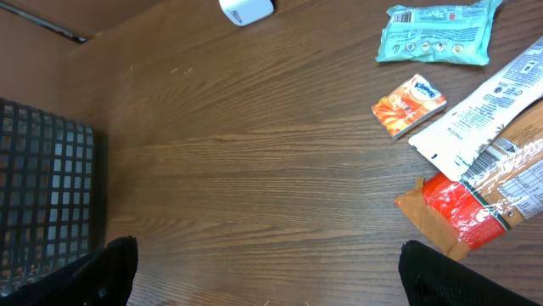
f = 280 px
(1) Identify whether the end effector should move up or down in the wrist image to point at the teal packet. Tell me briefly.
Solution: Up, as the camera sees it.
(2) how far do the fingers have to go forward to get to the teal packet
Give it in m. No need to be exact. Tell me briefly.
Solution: Looks like 0.30 m.
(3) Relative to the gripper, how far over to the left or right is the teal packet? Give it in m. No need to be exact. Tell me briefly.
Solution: Estimate: 0.21 m to the right.
